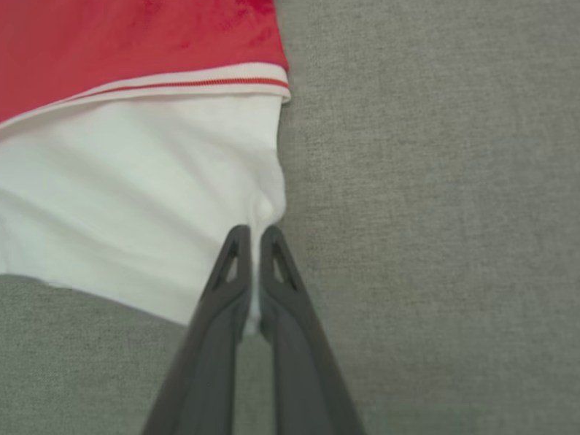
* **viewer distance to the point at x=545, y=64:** 7 inches.
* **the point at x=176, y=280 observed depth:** 6 inches.
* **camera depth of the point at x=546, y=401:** 6 inches.
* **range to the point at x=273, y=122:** 6 inches.
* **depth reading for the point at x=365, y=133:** 7 inches.
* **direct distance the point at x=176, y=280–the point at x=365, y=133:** 4 inches.
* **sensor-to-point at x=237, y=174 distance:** 6 inches.
